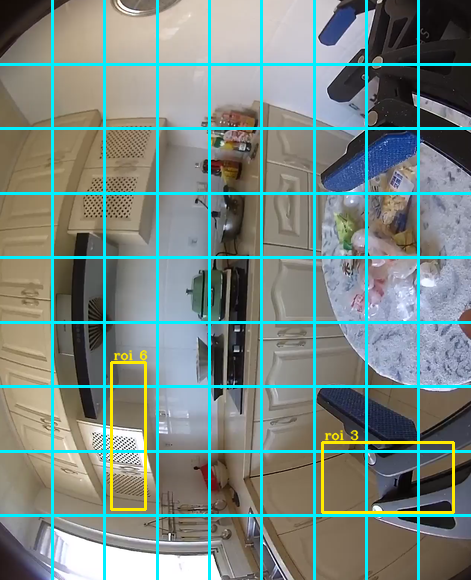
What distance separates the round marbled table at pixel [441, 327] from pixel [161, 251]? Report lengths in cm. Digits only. 145.5
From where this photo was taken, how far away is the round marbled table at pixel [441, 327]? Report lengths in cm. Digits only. 23.7
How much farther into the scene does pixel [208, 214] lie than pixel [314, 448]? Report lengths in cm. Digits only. 46.1
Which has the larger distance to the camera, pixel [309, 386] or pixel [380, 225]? pixel [309, 386]
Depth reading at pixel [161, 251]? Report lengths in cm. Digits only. 143.4
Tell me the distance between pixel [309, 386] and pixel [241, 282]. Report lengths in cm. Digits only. 59.3
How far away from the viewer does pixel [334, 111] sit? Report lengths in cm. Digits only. 93.4
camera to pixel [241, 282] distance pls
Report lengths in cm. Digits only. 110.7
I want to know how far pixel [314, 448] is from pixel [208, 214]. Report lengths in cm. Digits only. 156.1
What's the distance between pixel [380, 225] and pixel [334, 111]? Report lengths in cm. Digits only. 110.1
